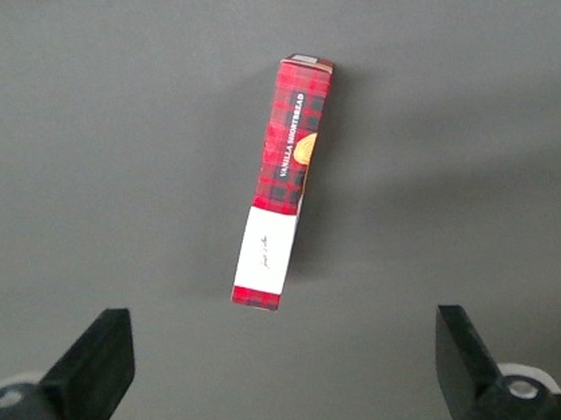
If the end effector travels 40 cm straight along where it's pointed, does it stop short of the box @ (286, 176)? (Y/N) N
